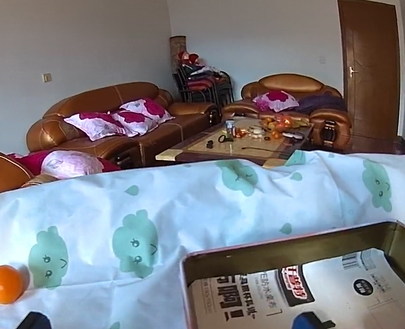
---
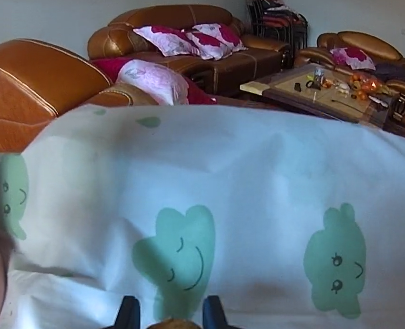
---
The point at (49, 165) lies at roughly fifteen centimetres from the camera.
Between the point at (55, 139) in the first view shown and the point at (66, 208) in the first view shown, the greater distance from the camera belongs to the point at (55, 139) in the first view shown.
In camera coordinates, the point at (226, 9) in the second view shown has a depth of three hundred fifty-six centimetres.
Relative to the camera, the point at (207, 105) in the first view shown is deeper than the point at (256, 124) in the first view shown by one hundred thirty-eight centimetres.
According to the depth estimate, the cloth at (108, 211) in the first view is twenty-seven centimetres from the camera.
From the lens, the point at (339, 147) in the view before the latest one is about three hundred ten centimetres away.
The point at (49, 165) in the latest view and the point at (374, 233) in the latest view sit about twenty centimetres from each other.
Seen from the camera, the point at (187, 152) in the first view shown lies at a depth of one hundred seventy-four centimetres.
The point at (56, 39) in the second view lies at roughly one hundred ninety-six centimetres from the camera.
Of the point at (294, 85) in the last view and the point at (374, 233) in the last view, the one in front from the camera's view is the point at (374, 233) in the last view.
